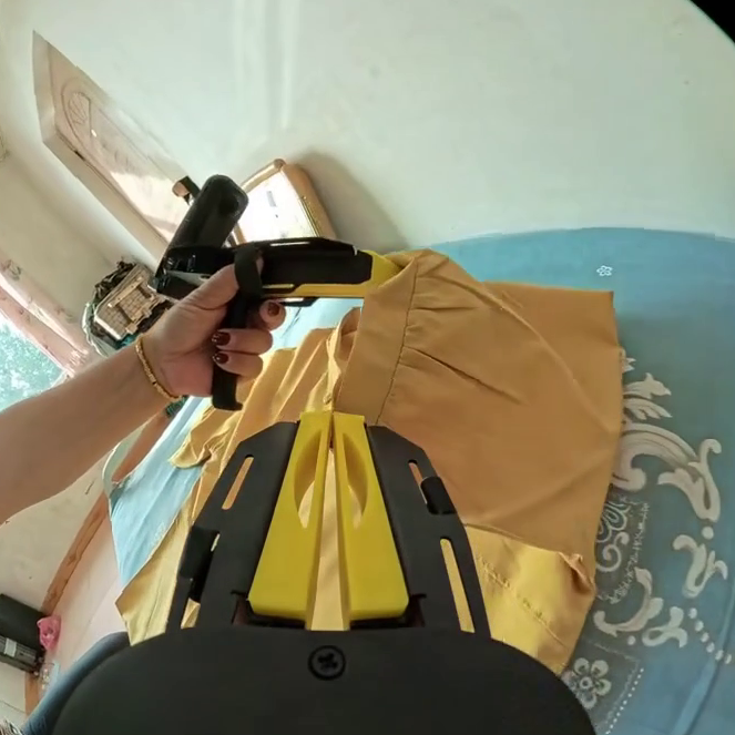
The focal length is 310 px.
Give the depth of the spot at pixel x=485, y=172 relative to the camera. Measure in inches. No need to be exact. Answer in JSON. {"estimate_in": 18}
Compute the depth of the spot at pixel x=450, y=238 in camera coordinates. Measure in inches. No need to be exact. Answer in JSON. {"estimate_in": 23}
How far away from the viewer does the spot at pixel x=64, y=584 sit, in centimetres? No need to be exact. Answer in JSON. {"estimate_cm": 139}
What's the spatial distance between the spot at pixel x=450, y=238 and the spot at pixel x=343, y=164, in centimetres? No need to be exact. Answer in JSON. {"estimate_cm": 26}
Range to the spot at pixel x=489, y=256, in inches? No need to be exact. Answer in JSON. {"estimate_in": 19}
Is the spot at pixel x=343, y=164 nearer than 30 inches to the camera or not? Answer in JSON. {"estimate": true}
